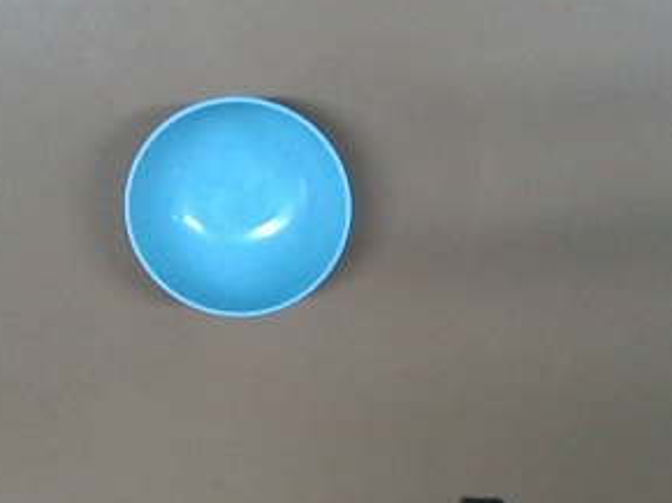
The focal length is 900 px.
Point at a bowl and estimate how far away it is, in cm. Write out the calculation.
Location: (235, 191)
Edges: (126, 207), (351, 207)
Apparent size = 351 - 126 = 225 px
Actual size ≈ 14.0 cm
Depth = focal length * actual size / apparent size = 900 * 14.0 / 225 = 56.0 cm
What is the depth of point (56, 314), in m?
0.62
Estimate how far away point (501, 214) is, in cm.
59.3
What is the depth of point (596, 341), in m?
0.61
